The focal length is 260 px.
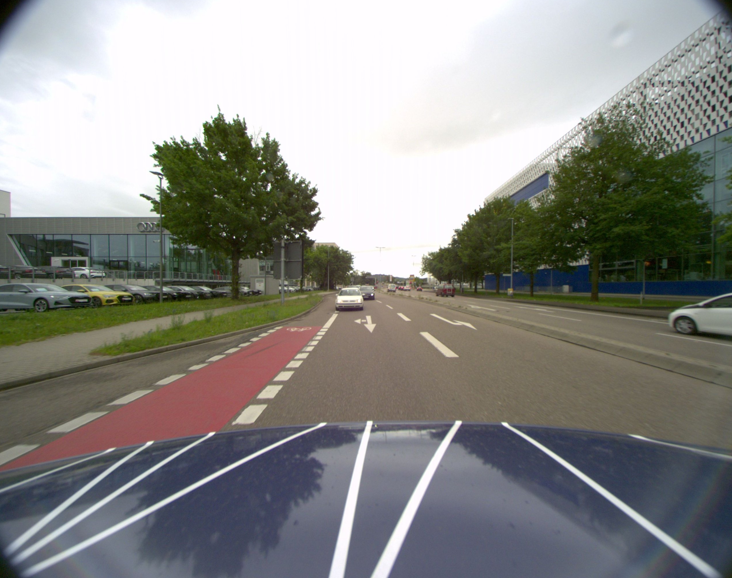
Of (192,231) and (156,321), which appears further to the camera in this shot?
(192,231)

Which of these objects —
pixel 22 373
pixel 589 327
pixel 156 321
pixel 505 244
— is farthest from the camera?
pixel 505 244

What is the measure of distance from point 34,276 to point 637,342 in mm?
41480

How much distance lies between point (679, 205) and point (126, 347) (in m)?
32.2

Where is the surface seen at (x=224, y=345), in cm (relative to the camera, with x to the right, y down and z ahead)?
(-428, 170, 802)

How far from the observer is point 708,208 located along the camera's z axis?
20.2 meters

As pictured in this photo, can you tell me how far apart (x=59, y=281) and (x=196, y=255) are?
51.2m

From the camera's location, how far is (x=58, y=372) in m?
5.34

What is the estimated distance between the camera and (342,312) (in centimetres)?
1682

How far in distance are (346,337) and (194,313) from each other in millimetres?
11268

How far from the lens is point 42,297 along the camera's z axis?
1249cm

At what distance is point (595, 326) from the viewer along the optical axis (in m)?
10.5

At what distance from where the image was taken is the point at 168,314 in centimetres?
1357

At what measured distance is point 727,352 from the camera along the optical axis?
6367mm

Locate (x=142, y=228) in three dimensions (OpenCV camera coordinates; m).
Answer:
(-32.83, -8.80, 39.19)

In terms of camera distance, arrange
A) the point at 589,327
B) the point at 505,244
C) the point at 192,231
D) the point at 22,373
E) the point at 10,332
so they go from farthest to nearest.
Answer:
the point at 505,244, the point at 192,231, the point at 589,327, the point at 10,332, the point at 22,373

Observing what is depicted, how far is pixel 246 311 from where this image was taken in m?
15.6

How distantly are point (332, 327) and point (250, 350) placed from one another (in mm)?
3973

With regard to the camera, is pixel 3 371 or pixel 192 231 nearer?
pixel 3 371

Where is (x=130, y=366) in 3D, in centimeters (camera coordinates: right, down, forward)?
(-535, 176, 607)

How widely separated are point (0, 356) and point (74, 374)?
298 centimetres

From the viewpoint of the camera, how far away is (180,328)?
30.4ft

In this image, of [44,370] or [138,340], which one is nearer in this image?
[44,370]
